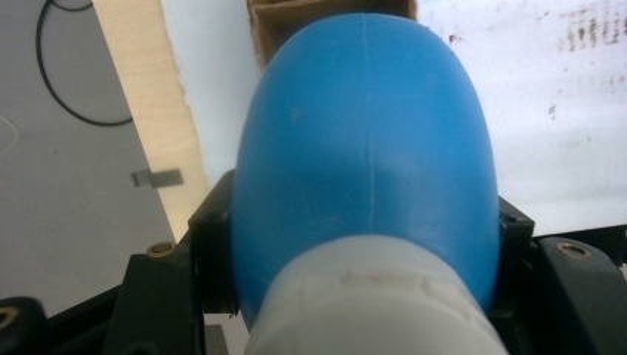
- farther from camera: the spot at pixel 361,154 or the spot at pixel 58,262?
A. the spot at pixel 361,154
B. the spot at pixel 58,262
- B.
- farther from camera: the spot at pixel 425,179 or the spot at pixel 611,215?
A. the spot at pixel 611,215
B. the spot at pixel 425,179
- A.
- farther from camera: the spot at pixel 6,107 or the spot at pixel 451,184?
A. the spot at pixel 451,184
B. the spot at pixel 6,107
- B.
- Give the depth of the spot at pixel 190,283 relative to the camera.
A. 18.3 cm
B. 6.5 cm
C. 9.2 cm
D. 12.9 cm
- B.
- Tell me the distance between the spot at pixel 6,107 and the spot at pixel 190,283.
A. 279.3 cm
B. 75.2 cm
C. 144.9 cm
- C.
